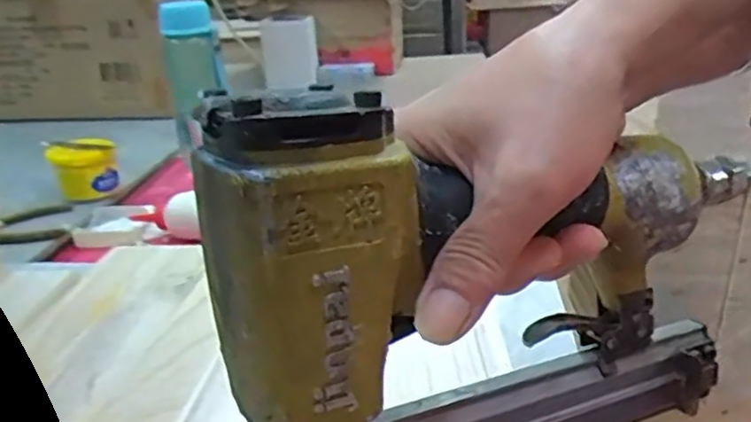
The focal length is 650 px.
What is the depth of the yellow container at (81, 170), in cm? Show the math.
Opposite edges: (44, 155), (116, 155)
Real span ≈ 9.0 cm
Span in pixels = 116 − 44 = 72 px
Depth = focal length × real span / span in pixels = 650 × 9.0 / 72 = 81.2 cm
